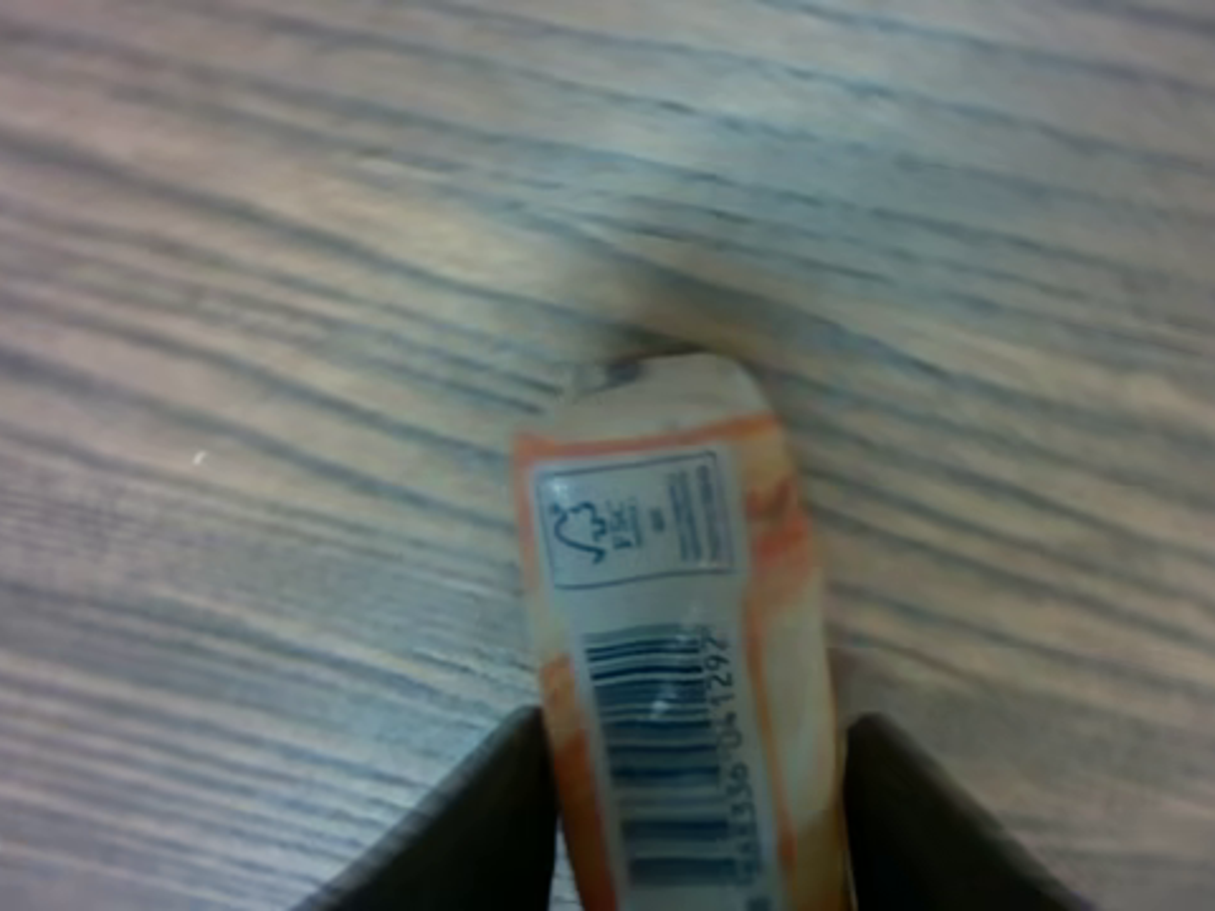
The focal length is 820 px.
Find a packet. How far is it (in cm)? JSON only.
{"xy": [674, 578], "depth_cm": 7.6}
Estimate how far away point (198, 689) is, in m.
0.126
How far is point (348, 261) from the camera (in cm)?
11.8
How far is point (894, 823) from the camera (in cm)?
6.9
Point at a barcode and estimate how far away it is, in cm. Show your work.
Location: (656, 666)
Opposite edges: (608, 768), (738, 748)
Span in the image = sqrt((738 - 608)**2 + (768 - 748)**2) = 132 px
Actual span ~ 1.2 cm
Depth = focal length * actual span / span in the image = 820 * 1.2 / 132 = 7.5 cm
